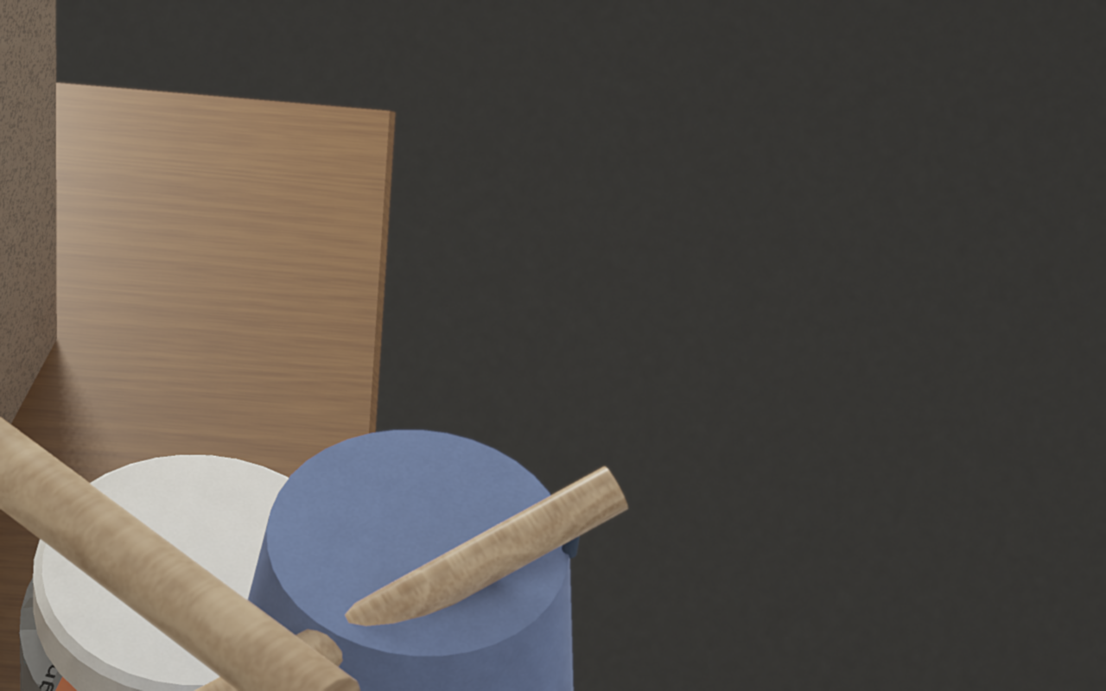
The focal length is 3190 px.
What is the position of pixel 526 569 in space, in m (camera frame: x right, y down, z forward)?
(-0.005, 0.041, 0.590)

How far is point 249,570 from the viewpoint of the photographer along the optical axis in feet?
2.380

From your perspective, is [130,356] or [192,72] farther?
[192,72]

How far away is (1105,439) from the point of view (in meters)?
2.072

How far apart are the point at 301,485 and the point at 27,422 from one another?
0.343 meters

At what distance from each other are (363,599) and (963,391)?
154.0cm

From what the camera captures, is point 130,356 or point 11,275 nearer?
point 11,275

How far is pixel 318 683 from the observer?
41.9 centimetres

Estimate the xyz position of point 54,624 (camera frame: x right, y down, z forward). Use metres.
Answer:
(-0.111, 0.062, 0.709)

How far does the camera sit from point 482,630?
1.896 ft

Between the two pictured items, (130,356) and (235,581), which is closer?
(235,581)

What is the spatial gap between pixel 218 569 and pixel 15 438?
10.63 inches

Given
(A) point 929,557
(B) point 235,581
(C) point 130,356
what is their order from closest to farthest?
(B) point 235,581 < (C) point 130,356 < (A) point 929,557

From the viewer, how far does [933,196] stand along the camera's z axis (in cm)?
222.6

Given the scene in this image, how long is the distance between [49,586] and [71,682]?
0.073 feet

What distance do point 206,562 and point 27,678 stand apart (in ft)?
0.161

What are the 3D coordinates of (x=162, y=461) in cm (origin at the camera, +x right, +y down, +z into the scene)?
(-9.2, 2.7, 74.6)

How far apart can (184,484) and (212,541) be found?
0.061ft

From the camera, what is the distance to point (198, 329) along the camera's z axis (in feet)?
3.149

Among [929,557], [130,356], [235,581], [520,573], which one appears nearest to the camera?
[520,573]

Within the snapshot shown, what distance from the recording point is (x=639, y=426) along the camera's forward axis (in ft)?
6.677

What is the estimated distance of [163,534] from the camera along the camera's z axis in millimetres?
730

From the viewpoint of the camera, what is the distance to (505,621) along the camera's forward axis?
0.580m
